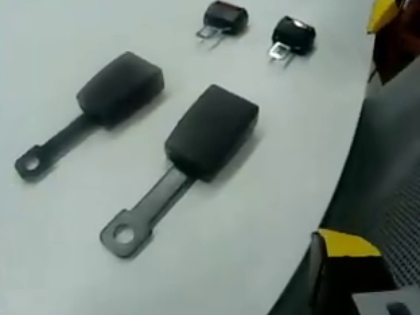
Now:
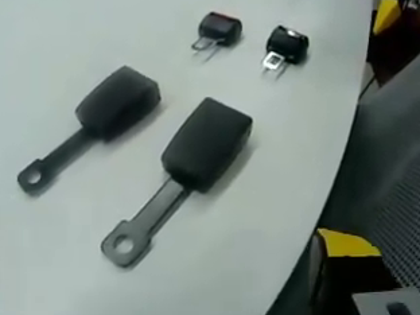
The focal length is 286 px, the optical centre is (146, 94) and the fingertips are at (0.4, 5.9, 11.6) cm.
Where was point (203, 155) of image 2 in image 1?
[208, 143]
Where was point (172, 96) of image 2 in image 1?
[177, 83]
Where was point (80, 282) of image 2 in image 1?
[79, 272]
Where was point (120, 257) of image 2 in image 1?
[120, 248]
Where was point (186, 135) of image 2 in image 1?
[190, 122]
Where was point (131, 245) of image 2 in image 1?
[131, 235]
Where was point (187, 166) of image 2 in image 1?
[191, 154]
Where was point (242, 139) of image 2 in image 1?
[248, 128]
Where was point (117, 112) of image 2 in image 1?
[120, 98]
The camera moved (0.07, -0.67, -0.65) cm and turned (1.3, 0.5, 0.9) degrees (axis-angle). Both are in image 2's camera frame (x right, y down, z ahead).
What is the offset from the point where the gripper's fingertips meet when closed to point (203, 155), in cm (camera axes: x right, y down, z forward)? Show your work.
Match in image 1: (208, 143)
Lens distortion: small
Corrected for the turn = (208, 143) rotated by (-1.3, -0.5, -0.9) degrees = (206, 149)
Shift in y = 149 - 155 = -6 px, too small to triangulate
Depth by eye: about 21.3 cm
Right of the camera: about 4.4 cm
Down from the camera: about 4.7 cm
From the fingertips = (right, down, depth) - fingertips = (4.4, 4.7, 21.3) - (0.4, 5.9, 11.6) = (4.0, -1.2, 9.7) cm
If I closed now, would that point be between the fingertips? no
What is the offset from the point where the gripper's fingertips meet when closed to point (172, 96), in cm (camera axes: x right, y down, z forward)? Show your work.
Match in image 1: (177, 83)
Lens distortion: small
Corrected for the turn = (177, 83) rotated by (-1.3, -0.5, -0.9) degrees = (174, 89)
Shift in y = 89 - 96 = -7 px, too small to triangulate
Depth by eye: about 29.4 cm
Right of the camera = (x - centre x) * depth / focal length = (172 - 146) * 29.4 / 286 = 2.7 cm
Down from the camera = (y - centre y) * depth / focal length = (96 - 94) * 29.4 / 286 = 0.2 cm
From the fingertips = (right, down, depth) - fingertips = (2.7, 0.2, 29.4) - (0.4, 5.9, 11.6) = (2.3, -5.7, 17.8) cm
If I closed now, would that point be between the fingertips? no
